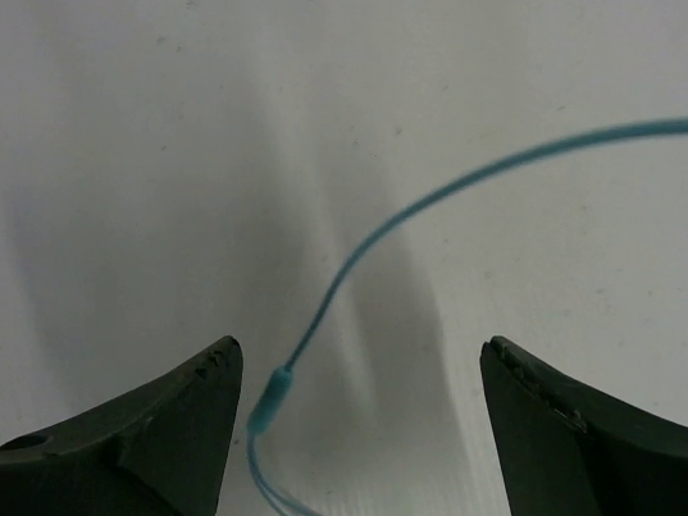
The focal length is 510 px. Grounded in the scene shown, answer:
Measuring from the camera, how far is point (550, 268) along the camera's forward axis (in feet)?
0.66

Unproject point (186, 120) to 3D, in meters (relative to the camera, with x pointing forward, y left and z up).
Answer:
(0.179, 0.055, 0.048)

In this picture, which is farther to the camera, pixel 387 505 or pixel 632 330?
pixel 632 330

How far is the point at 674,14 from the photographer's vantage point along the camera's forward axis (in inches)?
9.12

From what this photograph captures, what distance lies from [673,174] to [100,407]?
0.786 feet

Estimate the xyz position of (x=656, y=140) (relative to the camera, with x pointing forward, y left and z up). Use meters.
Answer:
(0.220, -0.140, 0.053)

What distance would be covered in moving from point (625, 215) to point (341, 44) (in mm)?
139

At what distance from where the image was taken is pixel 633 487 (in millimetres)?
64

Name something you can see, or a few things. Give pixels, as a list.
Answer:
- thin blue cable (365, 245)

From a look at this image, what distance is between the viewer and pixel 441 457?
18.1 cm

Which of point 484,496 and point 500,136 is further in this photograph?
point 500,136

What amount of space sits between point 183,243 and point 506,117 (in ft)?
0.45

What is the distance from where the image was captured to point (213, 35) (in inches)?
7.31

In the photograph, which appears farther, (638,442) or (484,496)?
(484,496)

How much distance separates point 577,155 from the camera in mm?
211

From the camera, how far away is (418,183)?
0.19m

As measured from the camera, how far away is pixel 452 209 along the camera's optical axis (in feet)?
0.64

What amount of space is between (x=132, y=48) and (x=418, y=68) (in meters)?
0.10
